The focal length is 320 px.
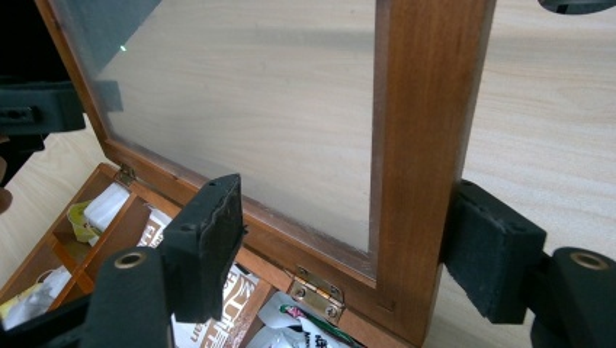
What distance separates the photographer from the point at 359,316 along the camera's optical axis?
4.56 inches

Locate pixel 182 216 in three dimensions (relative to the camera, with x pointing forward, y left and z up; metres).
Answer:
(0.075, 0.030, -0.010)

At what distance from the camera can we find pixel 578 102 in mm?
171

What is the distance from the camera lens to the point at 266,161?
12.1 centimetres

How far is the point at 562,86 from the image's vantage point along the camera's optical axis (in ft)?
0.584

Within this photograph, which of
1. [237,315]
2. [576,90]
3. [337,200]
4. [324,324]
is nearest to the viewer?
[337,200]

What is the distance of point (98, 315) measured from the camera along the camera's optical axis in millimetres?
50

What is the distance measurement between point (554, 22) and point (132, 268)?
26.1 cm

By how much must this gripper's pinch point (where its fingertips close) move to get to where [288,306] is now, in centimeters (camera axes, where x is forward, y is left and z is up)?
(2.0, 1.7, -4.7)

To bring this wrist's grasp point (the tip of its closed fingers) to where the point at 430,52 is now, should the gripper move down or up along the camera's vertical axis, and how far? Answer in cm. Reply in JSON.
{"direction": "up", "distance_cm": 3.1}

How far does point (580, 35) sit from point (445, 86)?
0.198m

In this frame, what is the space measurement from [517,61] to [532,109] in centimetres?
3.8

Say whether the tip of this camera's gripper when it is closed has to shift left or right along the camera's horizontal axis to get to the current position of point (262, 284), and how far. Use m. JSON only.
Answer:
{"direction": "left", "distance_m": 0.028}

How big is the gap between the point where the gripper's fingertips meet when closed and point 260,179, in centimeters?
3.4

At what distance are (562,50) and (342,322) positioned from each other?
0.204m

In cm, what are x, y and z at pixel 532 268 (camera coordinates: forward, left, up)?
(6.7, -4.8, -2.0)

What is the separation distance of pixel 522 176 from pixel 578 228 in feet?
0.112

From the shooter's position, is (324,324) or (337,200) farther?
(324,324)

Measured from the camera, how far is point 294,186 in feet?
0.370

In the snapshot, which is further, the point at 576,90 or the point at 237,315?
the point at 576,90

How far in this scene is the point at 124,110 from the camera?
196mm

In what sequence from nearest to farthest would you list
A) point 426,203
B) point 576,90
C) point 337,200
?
point 426,203, point 337,200, point 576,90

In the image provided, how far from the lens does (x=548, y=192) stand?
0.517 ft

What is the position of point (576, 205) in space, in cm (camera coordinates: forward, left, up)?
(15.0, -12.9, -1.5)

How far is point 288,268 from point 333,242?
0.130 ft

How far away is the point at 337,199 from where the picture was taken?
0.097 m

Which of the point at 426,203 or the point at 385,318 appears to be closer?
the point at 426,203
